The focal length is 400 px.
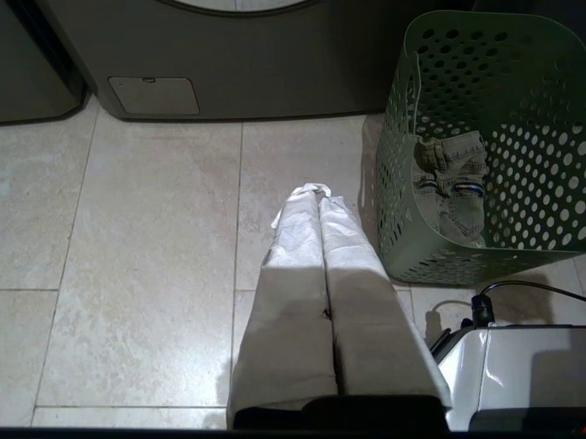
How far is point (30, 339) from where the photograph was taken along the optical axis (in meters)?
0.68

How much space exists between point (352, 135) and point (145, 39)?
1.485 ft

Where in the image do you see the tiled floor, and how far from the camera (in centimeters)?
[72,214], 77.6 centimeters

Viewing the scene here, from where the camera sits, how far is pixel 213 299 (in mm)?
723

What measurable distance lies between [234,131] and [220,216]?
0.20 metres

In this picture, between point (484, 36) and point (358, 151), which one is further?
point (358, 151)

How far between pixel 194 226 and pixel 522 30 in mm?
651

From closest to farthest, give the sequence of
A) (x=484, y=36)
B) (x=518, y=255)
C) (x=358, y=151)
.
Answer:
(x=518, y=255) → (x=484, y=36) → (x=358, y=151)

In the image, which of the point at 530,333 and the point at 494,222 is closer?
the point at 530,333

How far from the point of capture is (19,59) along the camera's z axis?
690 millimetres

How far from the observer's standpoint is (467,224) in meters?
0.76

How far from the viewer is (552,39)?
610 mm

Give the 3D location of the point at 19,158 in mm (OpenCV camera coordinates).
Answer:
(-586, -132, 820)

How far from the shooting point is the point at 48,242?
752 millimetres

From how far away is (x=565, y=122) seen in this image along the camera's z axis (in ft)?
1.95

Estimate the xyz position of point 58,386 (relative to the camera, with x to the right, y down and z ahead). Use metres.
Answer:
(-0.403, 0.288, 0.654)

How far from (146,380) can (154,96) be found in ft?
1.76

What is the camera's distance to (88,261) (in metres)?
0.74
